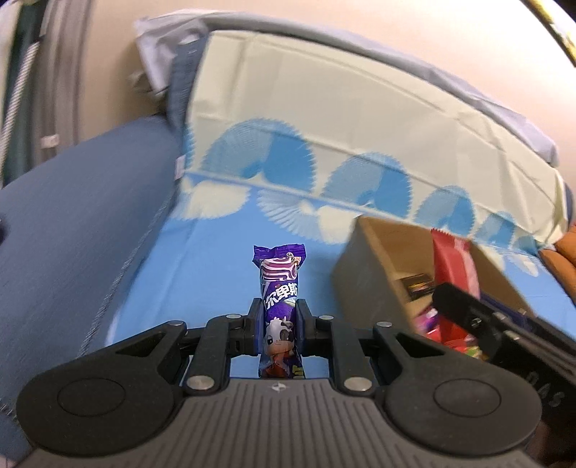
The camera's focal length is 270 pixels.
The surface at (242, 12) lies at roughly 47.9 centimeters from the camera.
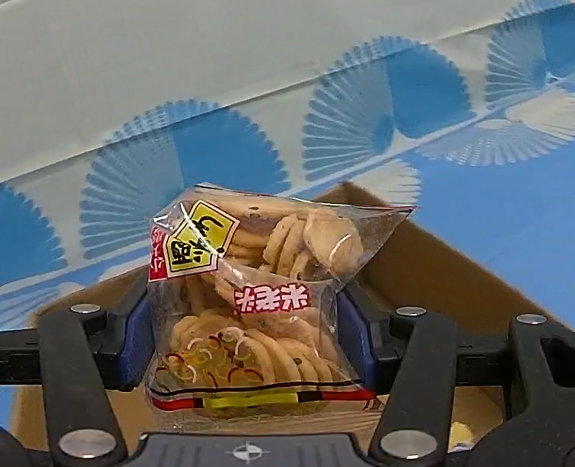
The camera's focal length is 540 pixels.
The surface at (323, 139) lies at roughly 70.6 centimeters from the camera.
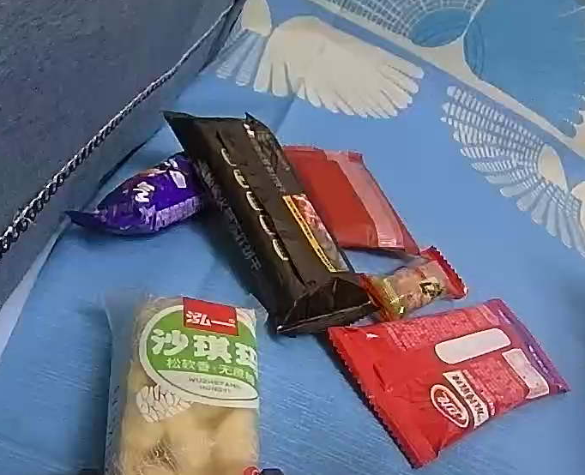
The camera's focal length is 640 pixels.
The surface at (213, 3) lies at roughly 37.5 centimeters from the camera.
